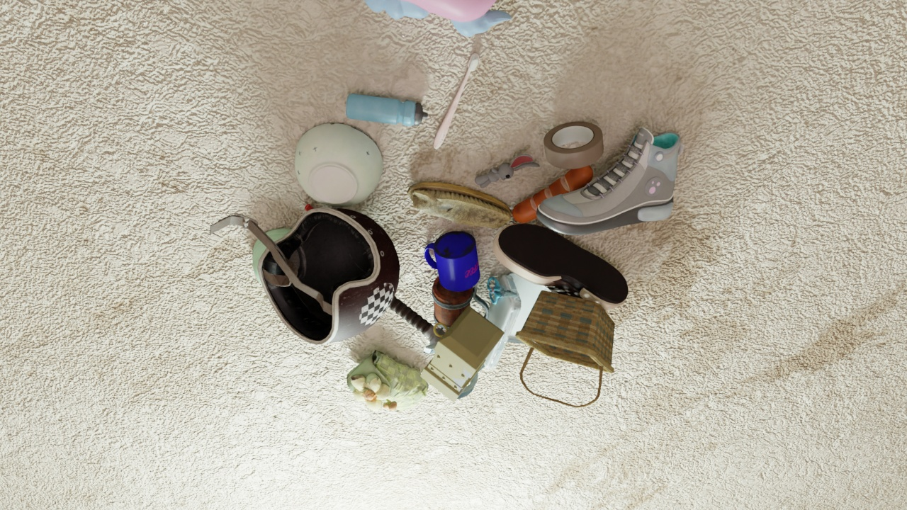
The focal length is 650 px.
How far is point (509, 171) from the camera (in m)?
1.108
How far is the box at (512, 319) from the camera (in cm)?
132.5
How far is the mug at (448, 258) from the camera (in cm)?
123.8
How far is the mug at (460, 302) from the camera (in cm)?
131.3
